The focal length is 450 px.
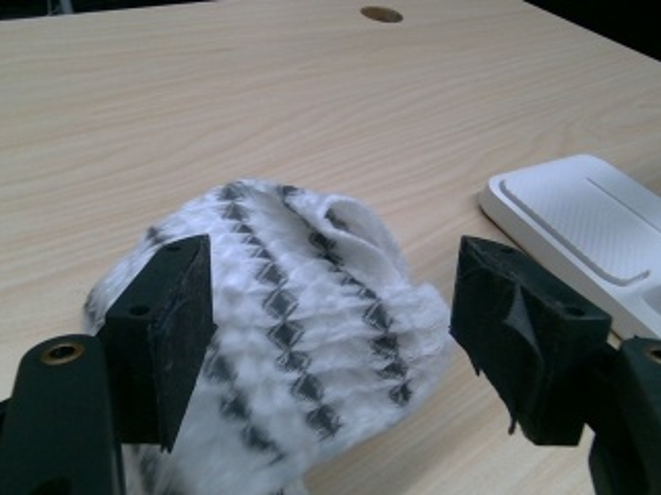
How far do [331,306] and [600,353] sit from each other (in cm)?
8.0

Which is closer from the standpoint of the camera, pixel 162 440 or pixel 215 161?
pixel 162 440

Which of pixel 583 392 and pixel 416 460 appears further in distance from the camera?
pixel 416 460

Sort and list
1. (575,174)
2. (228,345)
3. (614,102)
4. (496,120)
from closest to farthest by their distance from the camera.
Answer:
(228,345)
(575,174)
(496,120)
(614,102)

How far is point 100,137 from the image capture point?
11.09 inches

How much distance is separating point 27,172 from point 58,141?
0.110 ft

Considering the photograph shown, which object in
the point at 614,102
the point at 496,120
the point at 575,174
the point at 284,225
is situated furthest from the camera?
the point at 614,102

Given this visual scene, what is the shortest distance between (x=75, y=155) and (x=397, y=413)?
0.793ft

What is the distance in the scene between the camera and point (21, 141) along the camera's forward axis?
26.7cm

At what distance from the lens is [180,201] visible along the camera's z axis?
0.254m

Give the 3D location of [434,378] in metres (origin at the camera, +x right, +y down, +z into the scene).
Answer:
(0.035, 0.045, 0.156)

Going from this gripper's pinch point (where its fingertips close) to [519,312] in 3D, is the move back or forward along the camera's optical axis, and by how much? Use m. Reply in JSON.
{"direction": "back", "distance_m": 0.032}

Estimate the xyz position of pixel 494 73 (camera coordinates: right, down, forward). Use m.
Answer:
(0.159, -0.170, 0.449)

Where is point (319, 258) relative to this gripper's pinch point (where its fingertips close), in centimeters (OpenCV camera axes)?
(-0.5, -0.4, 3.9)

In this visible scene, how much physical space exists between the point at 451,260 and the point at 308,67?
0.234m

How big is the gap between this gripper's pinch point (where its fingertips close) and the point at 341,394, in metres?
0.045

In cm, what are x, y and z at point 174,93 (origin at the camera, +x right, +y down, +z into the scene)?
(-11.9, -11.7, 33.2)

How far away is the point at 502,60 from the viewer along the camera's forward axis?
0.474 m

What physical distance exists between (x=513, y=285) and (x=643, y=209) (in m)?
0.272

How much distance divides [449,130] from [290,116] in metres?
0.125

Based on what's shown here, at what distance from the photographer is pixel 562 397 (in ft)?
0.245

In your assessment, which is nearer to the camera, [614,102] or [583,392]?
[583,392]

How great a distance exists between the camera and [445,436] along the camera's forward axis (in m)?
0.187

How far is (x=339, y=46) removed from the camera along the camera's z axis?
17.19 inches

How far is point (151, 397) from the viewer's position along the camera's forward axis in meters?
0.069

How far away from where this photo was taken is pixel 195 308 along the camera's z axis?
0.289 ft

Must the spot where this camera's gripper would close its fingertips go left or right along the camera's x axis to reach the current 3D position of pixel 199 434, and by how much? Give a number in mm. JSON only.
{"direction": "left", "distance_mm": 33}
